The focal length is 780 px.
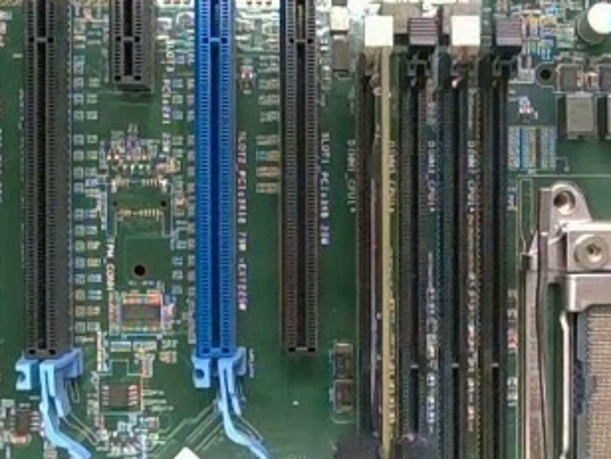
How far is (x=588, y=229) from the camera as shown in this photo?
0.639 feet

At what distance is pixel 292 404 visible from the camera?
19.9cm

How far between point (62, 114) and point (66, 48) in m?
0.016

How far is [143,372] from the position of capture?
198 mm

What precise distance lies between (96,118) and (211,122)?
0.099 ft

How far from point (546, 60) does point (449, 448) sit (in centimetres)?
10.2

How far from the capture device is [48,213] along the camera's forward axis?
0.639ft

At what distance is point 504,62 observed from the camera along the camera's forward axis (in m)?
0.183

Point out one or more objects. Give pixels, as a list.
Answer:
- ram (385, 293)

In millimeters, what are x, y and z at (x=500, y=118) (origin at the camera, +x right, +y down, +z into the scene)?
(49, -28, 194)

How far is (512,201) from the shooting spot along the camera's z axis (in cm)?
19.8

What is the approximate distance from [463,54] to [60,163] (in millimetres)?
101

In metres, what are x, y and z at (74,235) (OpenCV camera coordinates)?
(-0.057, 0.001, 0.197)

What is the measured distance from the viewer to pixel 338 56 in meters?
0.195

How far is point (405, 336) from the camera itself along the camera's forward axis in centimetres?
19.6
